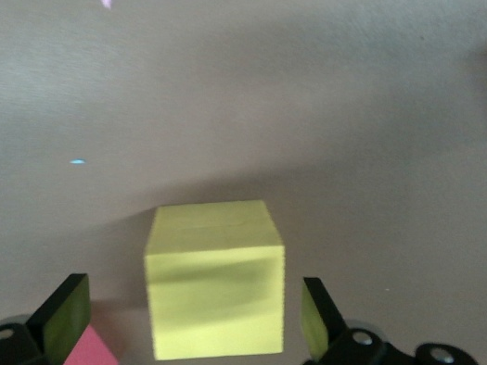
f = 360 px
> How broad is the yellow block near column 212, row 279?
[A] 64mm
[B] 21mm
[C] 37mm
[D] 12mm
[A] 64mm
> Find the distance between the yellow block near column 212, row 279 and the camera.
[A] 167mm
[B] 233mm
[A] 167mm
